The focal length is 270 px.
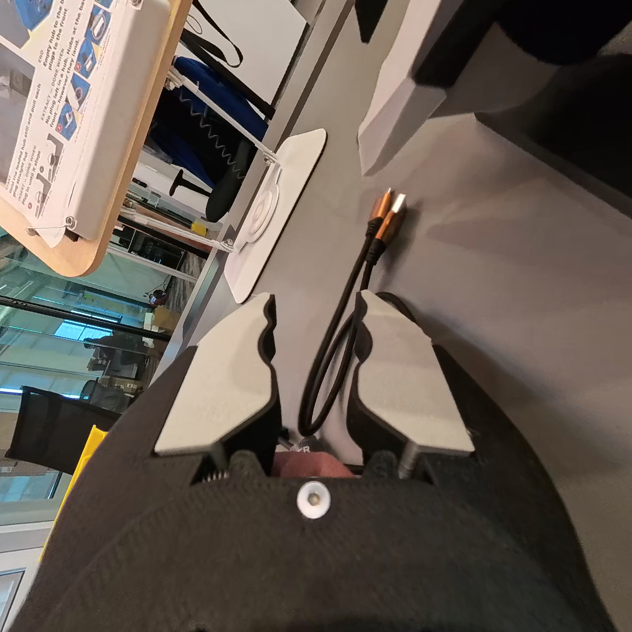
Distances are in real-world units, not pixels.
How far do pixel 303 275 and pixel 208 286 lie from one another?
0.351 metres

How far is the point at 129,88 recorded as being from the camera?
22.4 centimetres

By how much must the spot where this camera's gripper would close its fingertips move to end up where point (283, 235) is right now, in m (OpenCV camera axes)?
(-0.037, -0.081, 0.157)

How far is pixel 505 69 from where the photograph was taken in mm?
87

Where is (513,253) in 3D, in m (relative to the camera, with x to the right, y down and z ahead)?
(0.079, -0.025, 0.106)

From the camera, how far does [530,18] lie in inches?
2.90

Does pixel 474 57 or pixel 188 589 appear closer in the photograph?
pixel 188 589

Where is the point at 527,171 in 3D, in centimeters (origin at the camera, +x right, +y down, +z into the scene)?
(8.9, -6.1, 11.2)

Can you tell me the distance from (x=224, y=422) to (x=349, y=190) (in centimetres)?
20.7

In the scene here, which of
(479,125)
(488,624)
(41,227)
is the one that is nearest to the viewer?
(488,624)

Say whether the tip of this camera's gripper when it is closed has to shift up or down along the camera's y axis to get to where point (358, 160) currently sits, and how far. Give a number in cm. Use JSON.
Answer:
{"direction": "up", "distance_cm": 11.9}

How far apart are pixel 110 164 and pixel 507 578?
0.351 metres

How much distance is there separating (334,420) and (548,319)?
0.111 m

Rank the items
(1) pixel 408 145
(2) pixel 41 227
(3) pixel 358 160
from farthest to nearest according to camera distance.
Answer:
(2) pixel 41 227 > (3) pixel 358 160 > (1) pixel 408 145

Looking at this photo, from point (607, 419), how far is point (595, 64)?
0.395 feet

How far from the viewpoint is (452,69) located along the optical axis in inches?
3.00

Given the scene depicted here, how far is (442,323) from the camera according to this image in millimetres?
121

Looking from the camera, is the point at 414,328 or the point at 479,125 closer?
the point at 414,328

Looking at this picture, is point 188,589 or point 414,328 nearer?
point 188,589

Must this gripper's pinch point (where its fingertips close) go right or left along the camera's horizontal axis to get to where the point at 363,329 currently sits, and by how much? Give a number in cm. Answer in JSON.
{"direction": "right", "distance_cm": 1.8}

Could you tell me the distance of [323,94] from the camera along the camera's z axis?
0.339 metres

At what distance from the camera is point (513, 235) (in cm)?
10.9

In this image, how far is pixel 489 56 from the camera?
0.274 ft

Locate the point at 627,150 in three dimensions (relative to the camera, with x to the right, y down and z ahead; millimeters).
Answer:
(93, -49, 79)

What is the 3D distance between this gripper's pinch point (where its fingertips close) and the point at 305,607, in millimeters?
117

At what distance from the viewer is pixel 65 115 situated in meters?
0.253

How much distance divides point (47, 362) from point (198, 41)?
603.7cm
